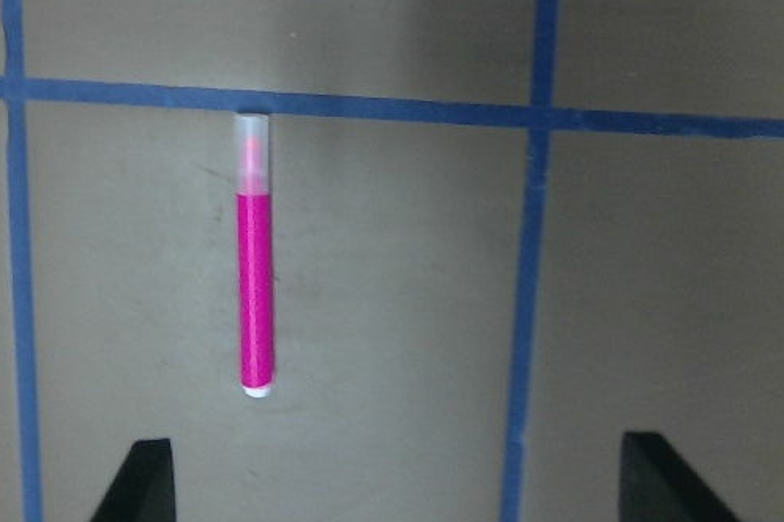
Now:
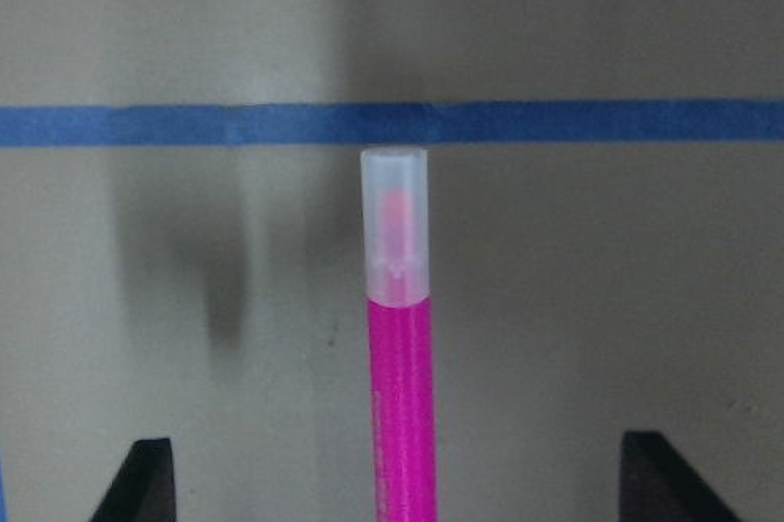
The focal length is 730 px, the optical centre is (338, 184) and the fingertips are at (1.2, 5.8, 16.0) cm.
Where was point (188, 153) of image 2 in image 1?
[145, 111]
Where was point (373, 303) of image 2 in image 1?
[239, 195]
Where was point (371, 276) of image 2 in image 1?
[237, 181]
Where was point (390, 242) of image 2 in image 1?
[247, 162]
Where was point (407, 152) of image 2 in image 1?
[258, 116]
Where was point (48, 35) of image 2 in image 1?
[76, 39]
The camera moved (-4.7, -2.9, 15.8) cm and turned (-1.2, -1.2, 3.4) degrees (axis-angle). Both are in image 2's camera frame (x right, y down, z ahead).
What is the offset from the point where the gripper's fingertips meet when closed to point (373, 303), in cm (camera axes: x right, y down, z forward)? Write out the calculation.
Match in image 1: (239, 195)
Lens distortion: small
Corrected for the turn = (239, 195) rotated by (1.2, 1.2, -3.4) degrees = (255, 185)
Parallax in x = 255 - 373 = -118 px
Pixels from centre = 255 - 338 = -83 px
Depth = (focal length * move right - pixels from centre * move ahead) / parallax = (730 * (-4.7) - (-83) * 15.8) / (-118) = (-3431 - (-1311.4)) / (-118) = -2119.6 / (-118) = 18.0 cm
Right of the camera = (x - centre x) * depth / focal length = (373 - 338) * 18.0 / 730 = 0.9 cm
Down from the camera = (y - centre y) * depth / focal length = (303 - 184) * 18.0 / 730 = 2.9 cm
From the fingertips = (right, down, depth) - fingertips = (0.9, 2.9, 18.0) - (1.2, 5.8, 16.0) = (-0.3, -2.9, 2.0) cm
Between the fingers? no
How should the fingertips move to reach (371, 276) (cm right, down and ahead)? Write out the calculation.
Match in image 1: (237, 181)
Lens distortion: small
Corrected for the turn = (237, 181) rotated by (1.2, 1.2, -3.4) degrees = (252, 171)
Parallax in x = 252 - 371 = -119 px
Pixels from centre = 252 - 338 = -86 px
Depth = (focal length * move right - pixels from centre * move ahead) / parallax = (730 * (-4.7) - (-86) * 15.8) / (-119) = (-3431 - (-1358.8)) / (-119) = -2072.2 / (-119) = 17.4 cm
Right of the camera = (x - centre x) * depth / focal length = (371 - 338) * 17.4 / 730 = 0.8 cm
Down from the camera = (y - centre y) * depth / focal length = (276 - 184) * 17.4 / 730 = 2.2 cm
From the fingertips = (right, down, depth) - fingertips = (0.8, 2.2, 17.4) - (1.2, 5.8, 16.0) = (-0.4, -3.6, 1.4) cm
Between the fingers? no
